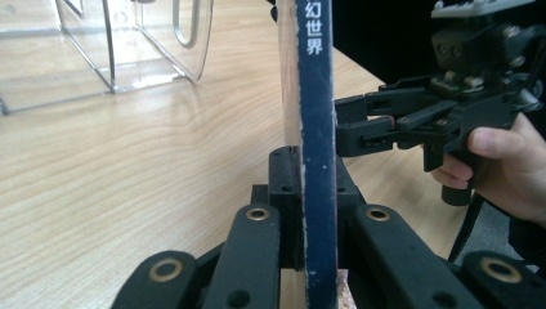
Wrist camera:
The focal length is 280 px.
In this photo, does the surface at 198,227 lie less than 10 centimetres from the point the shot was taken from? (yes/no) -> No.
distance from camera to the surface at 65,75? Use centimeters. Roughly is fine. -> 26
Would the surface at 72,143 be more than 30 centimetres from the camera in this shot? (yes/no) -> No.
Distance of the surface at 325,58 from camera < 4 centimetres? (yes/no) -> No.
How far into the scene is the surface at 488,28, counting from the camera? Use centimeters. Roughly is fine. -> 18
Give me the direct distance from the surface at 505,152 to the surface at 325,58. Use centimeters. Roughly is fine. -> 20
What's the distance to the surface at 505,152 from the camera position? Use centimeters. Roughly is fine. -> 19
